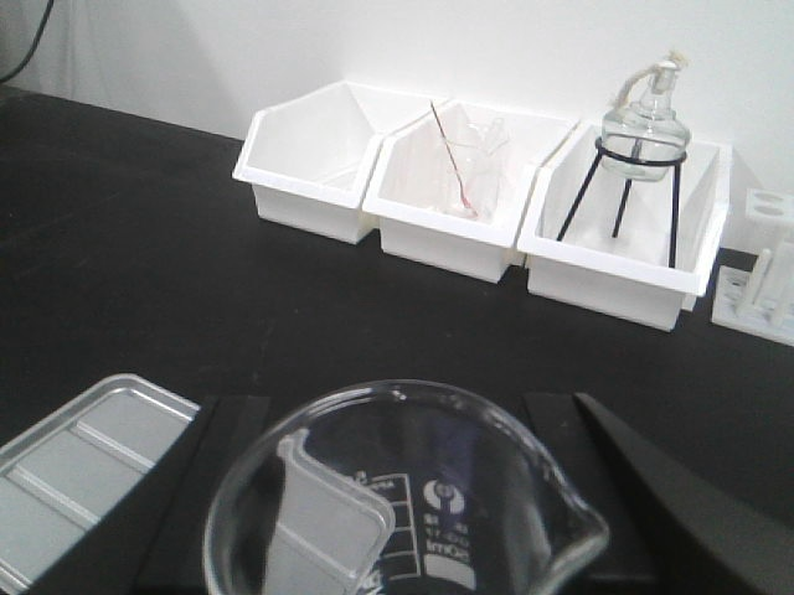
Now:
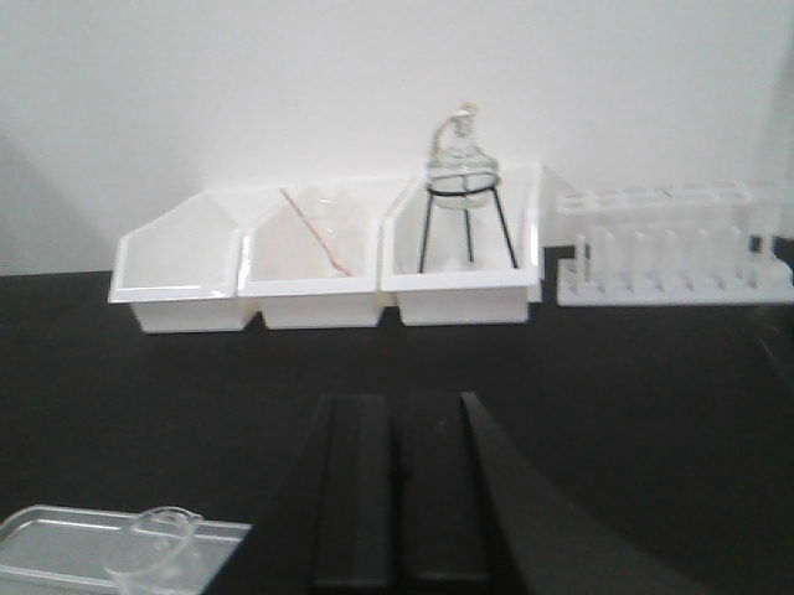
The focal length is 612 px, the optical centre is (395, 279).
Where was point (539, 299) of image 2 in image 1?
[690, 308]
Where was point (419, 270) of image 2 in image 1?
[560, 235]
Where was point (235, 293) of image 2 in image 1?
[359, 205]
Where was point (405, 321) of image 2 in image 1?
[530, 288]
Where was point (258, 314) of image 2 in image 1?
[375, 231]
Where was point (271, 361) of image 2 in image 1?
[379, 288]
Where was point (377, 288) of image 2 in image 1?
[513, 245]
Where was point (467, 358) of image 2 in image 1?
[592, 351]
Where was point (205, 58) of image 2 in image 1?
out of view
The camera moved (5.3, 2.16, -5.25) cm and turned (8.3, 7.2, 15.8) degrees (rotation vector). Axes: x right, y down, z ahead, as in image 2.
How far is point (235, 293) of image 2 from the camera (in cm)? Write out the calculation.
Match in image 1: (359, 205)
Lens distortion: small
Corrected for the turn = (359, 205) rotated by (-8.3, -7.2, -15.8) degrees = (275, 316)
Parallax in x = 275 − 235 = 40 px
Pixels from centre = 275 − 395 = -120 px
Depth = (focal length × move right − pixels from centre × move ahead) / parallax = (612 × 5.3 − (-120) × (-5.25)) / 40 = (3243.6 − 630) / 40 = 2613.6 / 40 = 65.3 cm
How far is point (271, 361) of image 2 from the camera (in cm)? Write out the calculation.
Match in image 1: (379, 288)
Lens distortion: small
Corrected for the turn = (379, 288) rotated by (-8.3, -7.2, -15.8) degrees = (317, 392)
Parallax in x = 317 − 271 = 46 px
Pixels from centre = 317 − 395 = -78 px
Depth = (focal length × move right − pixels from centre × move ahead) / parallax = (612 × 5.3 − (-78) × (-5.25)) / 46 = (3243.6 − 409.5) / 46 = 2834.1 / 46 = 61.6 cm
